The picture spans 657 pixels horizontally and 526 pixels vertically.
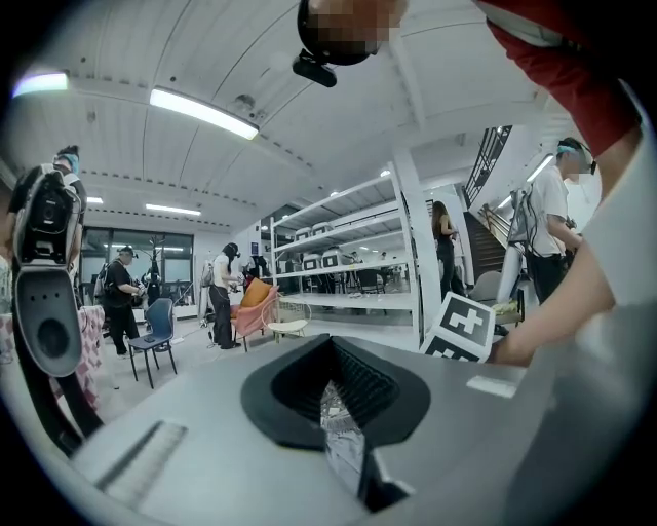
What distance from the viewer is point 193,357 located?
5.608ft

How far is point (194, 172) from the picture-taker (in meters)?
1.770

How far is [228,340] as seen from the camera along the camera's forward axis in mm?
2086

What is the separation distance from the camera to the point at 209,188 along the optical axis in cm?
225.2

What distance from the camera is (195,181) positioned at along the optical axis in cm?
195.9

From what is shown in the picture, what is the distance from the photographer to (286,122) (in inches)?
59.23
